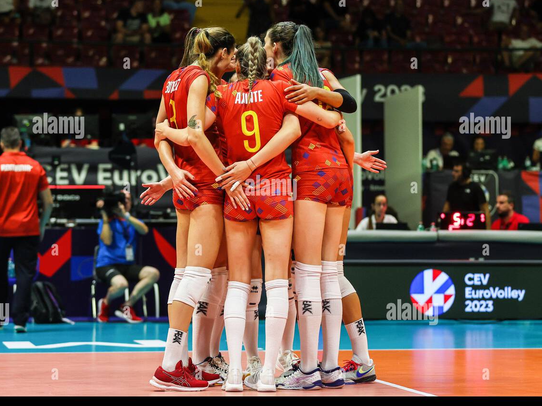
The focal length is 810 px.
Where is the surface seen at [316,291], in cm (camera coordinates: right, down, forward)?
(25, 49, 450)

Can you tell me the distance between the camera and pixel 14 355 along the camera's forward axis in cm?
636

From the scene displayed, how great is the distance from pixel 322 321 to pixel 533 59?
37.9 ft

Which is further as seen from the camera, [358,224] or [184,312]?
[358,224]

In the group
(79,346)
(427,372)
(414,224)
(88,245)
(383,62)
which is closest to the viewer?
(427,372)

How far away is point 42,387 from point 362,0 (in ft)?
42.9

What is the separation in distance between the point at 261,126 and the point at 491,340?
404 centimetres

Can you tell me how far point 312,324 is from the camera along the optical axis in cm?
447

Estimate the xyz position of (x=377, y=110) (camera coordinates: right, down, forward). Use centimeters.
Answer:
(188, -164, 1449)

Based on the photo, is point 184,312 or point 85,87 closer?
point 184,312

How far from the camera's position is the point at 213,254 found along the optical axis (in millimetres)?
4486

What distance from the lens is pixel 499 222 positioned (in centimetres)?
1079

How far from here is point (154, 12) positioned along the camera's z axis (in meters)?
15.1

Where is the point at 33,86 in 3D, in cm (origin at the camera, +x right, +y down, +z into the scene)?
(-393, -193, 1351)

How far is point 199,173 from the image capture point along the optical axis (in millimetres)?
4560

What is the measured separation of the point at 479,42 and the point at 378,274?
8.35 metres

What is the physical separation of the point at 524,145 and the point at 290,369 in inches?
483

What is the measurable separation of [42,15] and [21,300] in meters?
8.09

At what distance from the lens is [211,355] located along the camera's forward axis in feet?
16.1

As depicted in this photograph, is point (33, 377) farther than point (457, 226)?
No

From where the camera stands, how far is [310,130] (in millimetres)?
4691

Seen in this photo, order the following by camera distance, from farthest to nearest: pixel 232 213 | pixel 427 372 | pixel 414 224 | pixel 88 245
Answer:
pixel 414 224
pixel 88 245
pixel 427 372
pixel 232 213

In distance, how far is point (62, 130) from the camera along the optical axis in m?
13.4
